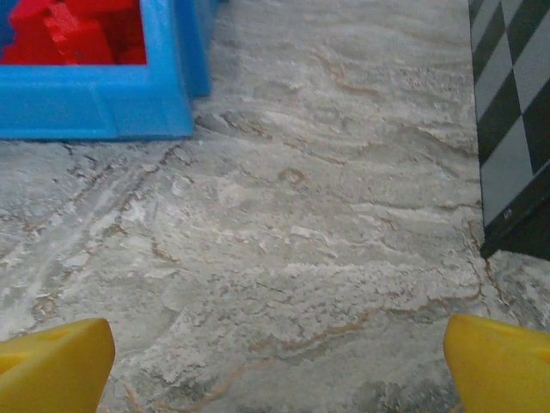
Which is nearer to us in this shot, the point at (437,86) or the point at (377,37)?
point at (437,86)

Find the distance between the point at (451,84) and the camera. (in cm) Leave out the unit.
23.8

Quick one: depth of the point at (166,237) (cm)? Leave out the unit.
17.0

